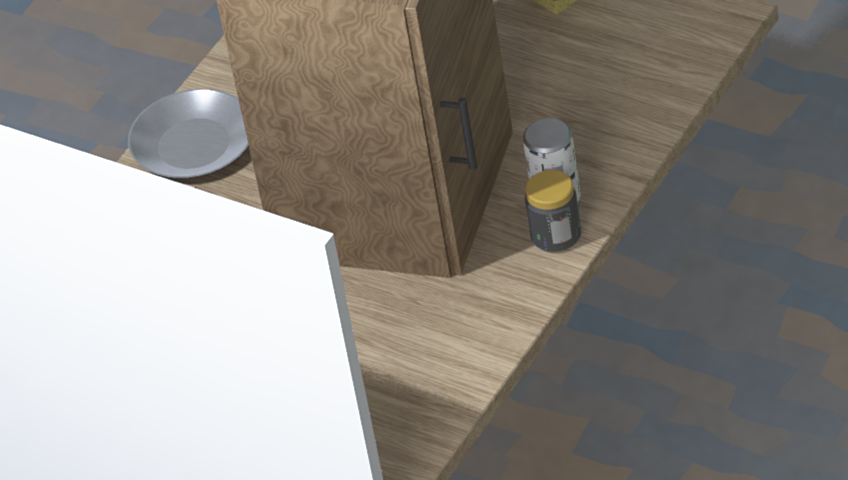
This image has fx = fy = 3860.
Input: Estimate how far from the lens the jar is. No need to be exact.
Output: Approximately 17 ft
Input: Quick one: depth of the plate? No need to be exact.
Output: Approximately 18 ft
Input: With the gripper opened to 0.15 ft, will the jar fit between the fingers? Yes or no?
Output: No
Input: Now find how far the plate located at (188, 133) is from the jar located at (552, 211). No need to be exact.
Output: Approximately 2 ft
